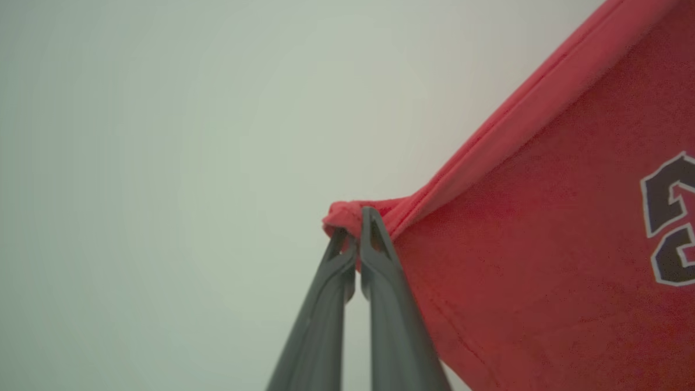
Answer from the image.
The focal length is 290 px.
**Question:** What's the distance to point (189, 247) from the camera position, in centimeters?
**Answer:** Maybe 37.8 centimeters.

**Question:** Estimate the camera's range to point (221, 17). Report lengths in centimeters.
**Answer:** That's 38.4 centimeters.

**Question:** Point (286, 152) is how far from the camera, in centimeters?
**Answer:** Roughly 39.0 centimeters from the viewpoint.

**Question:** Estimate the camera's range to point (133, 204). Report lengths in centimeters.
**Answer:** Point (133, 204) sits about 37.7 centimeters away.

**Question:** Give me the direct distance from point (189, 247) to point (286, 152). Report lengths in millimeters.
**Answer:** It's about 184 millimeters.

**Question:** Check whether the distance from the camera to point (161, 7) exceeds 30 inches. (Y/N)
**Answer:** N.

